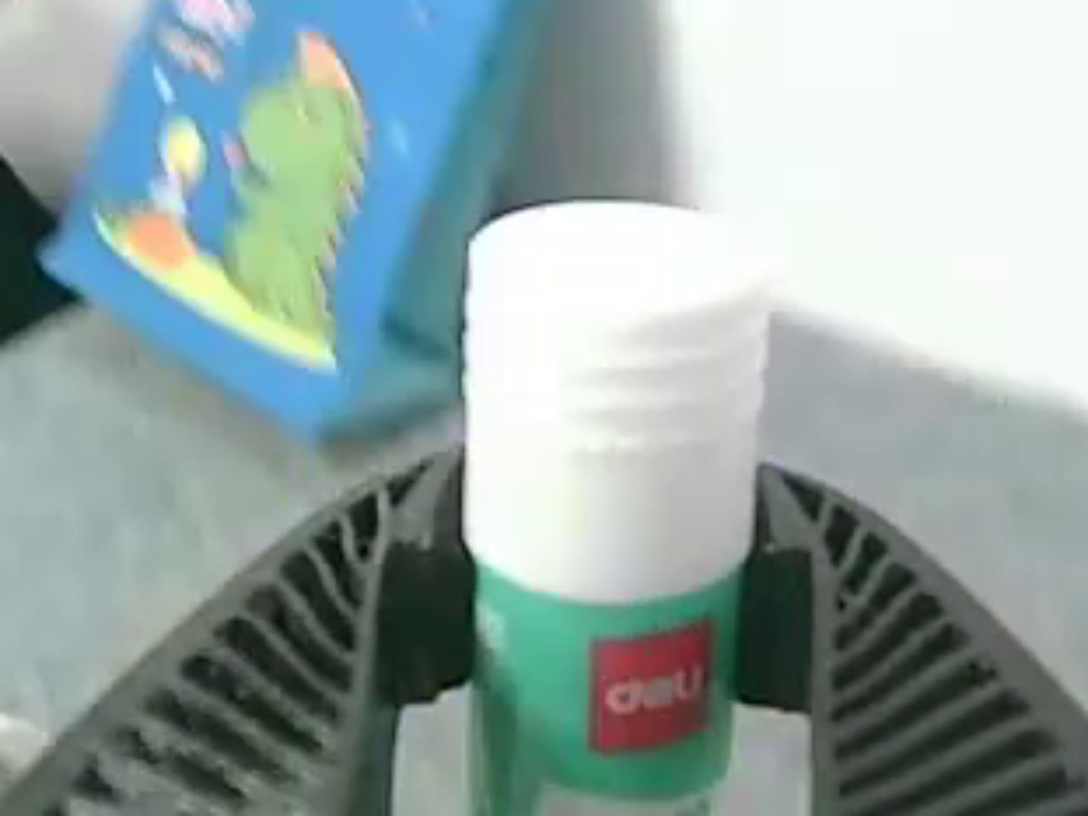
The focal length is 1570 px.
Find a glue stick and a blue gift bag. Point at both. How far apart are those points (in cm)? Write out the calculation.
Glue stick: pixel (613, 376), depth: about 10.8 cm
Blue gift bag: pixel (295, 162), depth: about 57.9 cm
Offset in the image plane: about 14.7 cm
Depth offset = 57.9 - 10.8 = 47.1 cm
Straight-line distance = sqrt(offset in the image plane^2 + depth offset^2) = sqrt(14.7^2 + 47.1^2) = 49.3 cm
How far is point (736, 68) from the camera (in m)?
0.570
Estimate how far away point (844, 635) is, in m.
0.108
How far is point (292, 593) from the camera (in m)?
0.105
